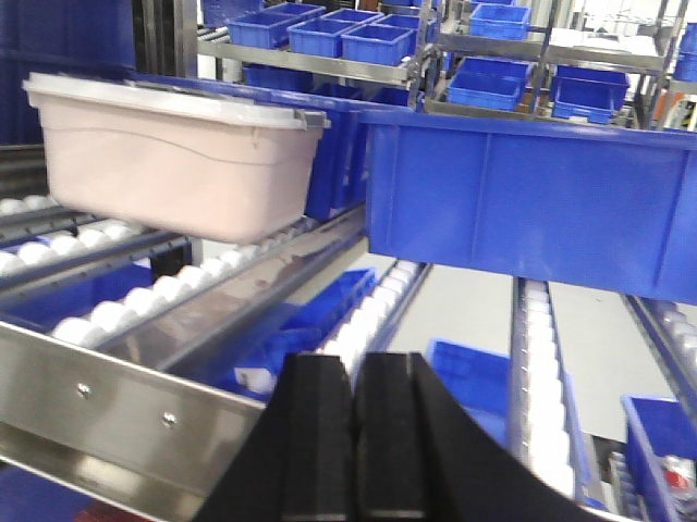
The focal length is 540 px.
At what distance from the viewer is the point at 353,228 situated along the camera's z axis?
0.652 meters

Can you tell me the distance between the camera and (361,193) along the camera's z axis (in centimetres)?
78.2

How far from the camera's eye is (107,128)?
56.6cm

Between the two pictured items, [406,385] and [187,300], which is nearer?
[406,385]

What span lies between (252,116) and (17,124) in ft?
1.891

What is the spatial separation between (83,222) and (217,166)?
0.205 meters

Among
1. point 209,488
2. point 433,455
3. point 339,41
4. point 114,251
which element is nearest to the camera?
point 433,455

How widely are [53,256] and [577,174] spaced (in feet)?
1.692

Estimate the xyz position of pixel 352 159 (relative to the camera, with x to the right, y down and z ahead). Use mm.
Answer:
(6, -116, 740)

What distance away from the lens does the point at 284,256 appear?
520mm

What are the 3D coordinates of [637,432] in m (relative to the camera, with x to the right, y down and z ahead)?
(0.592, 0.387, 1.110)

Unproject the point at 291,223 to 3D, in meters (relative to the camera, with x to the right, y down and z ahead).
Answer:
(-0.071, -0.025, 0.674)

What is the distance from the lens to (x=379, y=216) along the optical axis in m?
0.629

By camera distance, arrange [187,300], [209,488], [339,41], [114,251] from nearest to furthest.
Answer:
[209,488]
[187,300]
[114,251]
[339,41]

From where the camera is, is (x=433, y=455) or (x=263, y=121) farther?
(x=263, y=121)

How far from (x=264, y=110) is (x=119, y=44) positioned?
2.228ft

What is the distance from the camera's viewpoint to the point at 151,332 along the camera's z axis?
0.364 metres

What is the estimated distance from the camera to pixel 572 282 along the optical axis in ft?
1.934

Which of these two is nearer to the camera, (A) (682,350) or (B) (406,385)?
(B) (406,385)

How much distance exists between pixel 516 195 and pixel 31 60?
80.7cm

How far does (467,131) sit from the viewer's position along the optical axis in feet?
1.852

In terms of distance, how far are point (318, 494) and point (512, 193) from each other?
1.776 feet

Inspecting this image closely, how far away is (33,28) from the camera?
2.893ft
